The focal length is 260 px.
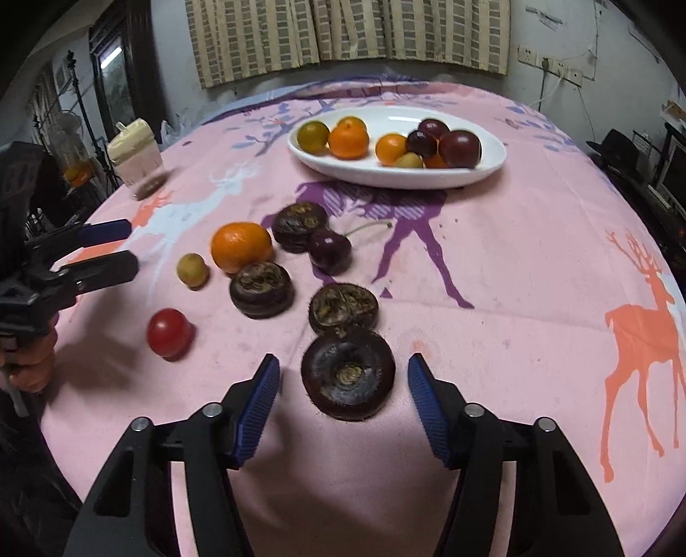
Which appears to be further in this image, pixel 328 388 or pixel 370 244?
pixel 370 244

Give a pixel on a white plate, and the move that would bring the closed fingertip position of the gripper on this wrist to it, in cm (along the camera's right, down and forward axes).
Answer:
(386, 178), offset (3.2, -12.7, 6.5)

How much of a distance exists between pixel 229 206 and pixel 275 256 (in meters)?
0.10

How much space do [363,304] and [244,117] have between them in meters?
0.62

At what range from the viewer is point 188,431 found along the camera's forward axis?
0.198 ft

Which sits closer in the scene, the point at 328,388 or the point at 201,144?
the point at 328,388

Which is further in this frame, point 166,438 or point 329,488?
point 329,488

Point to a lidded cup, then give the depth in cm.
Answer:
(135, 159), 26.1 cm

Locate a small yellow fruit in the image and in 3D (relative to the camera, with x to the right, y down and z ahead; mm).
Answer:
(193,269), at (-108, -16, 167)

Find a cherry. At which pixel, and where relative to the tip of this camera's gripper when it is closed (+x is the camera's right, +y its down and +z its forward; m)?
(330, 251), offset (-0.010, -0.062, 0.031)

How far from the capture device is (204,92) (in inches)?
39.53

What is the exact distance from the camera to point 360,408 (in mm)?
104

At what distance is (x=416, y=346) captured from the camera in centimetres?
13.4

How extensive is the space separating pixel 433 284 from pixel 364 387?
3.36 inches

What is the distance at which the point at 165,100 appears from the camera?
3.343ft

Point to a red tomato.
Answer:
(168, 333)

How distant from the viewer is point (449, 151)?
181 millimetres

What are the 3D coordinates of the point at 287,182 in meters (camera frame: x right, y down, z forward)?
(-0.059, -0.113, 0.253)

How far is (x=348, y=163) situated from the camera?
0.852 ft

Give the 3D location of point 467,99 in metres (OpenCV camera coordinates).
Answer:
(0.318, -0.500, 0.493)

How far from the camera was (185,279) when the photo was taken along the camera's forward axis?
16.8 cm

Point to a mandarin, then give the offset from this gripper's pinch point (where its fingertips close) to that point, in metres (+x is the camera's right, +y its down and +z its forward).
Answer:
(241, 247), offset (-0.066, -0.065, 0.028)

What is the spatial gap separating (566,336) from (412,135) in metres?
0.20
